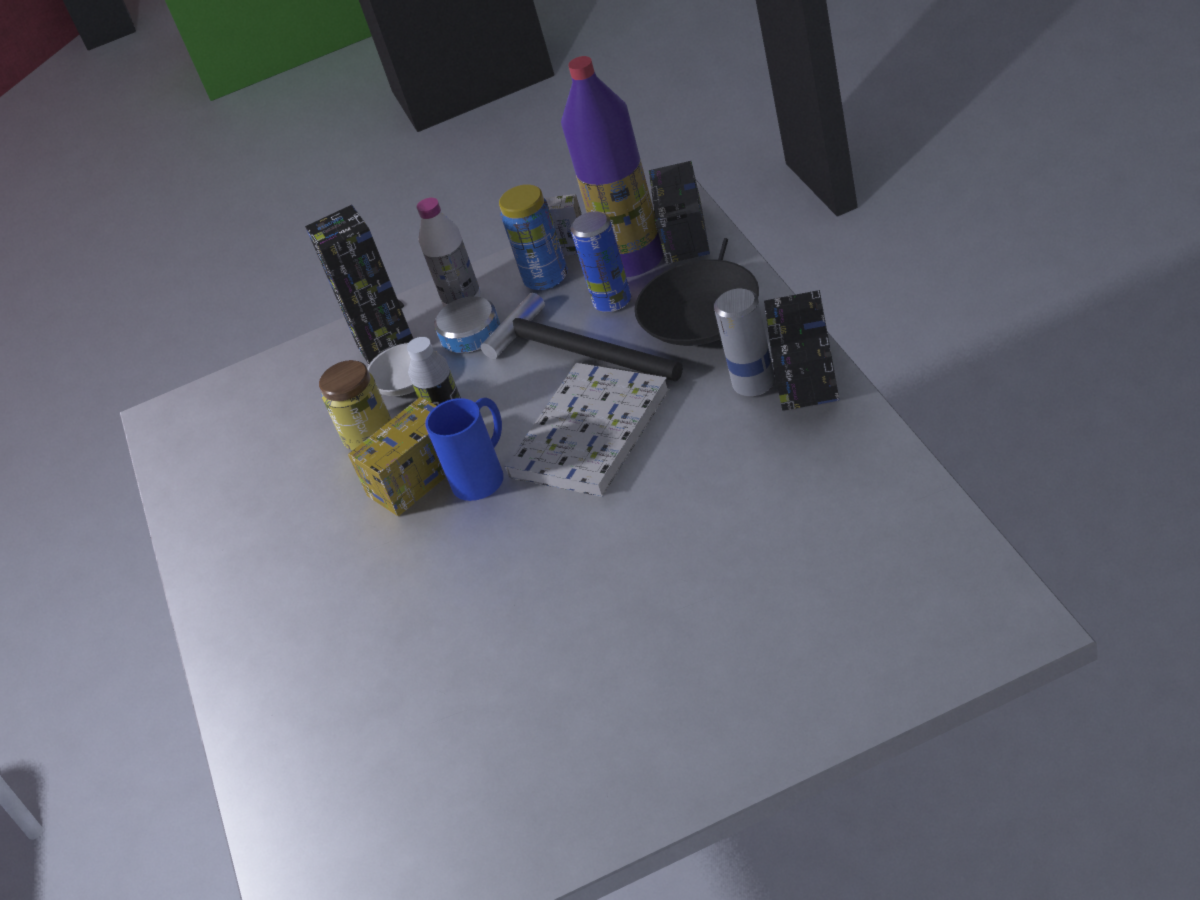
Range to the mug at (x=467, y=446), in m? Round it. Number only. 1.9
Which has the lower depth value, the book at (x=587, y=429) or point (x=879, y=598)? point (x=879, y=598)
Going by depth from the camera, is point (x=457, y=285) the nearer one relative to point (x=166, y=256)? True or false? True
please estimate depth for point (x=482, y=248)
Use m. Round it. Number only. 3.8
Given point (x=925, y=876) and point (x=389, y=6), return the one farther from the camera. point (x=389, y=6)
